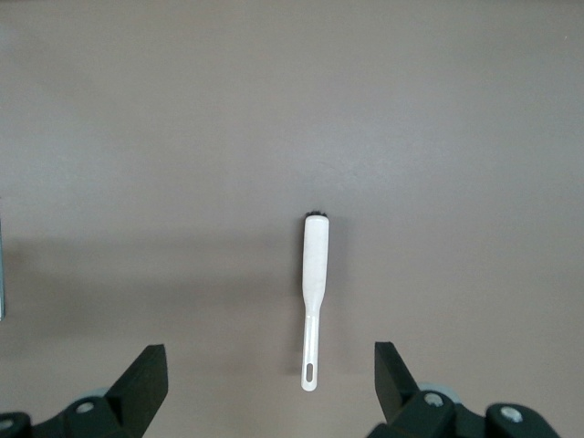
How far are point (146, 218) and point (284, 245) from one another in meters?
0.244

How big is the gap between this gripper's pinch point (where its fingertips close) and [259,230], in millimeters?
451

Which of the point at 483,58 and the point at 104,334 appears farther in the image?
the point at 104,334

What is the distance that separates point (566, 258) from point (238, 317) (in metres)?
0.579

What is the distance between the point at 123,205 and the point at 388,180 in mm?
458

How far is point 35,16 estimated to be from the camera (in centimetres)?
58.4

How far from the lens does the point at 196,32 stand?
0.581 meters

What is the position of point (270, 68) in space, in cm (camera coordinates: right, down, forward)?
(-3.9, -25.2, 58.5)

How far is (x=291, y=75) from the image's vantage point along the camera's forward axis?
0.585 metres

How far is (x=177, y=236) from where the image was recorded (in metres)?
0.614

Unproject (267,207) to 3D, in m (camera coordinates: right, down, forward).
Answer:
(-0.045, -0.022, 0.606)

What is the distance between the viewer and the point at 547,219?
1.970ft

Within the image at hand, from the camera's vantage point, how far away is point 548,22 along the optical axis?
1.879 ft

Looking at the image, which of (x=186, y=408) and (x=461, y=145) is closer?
(x=461, y=145)

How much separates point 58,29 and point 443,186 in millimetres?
699

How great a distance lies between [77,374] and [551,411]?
86.1cm

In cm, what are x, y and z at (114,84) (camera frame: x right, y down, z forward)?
(-30.4, -23.0, 59.1)

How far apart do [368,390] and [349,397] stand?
0.037 meters

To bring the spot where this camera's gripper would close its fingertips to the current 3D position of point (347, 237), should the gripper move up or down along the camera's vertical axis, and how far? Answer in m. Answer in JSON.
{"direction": "up", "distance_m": 0.030}

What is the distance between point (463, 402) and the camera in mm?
631

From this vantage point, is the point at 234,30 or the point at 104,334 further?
the point at 104,334

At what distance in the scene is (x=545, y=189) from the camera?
59.6 cm

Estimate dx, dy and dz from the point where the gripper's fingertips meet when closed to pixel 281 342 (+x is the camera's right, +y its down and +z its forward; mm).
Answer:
(-12, 158, 463)

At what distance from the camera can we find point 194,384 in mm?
636

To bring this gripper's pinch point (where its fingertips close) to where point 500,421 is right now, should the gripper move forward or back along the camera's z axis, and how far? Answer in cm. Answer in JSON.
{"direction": "back", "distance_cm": 7.0}
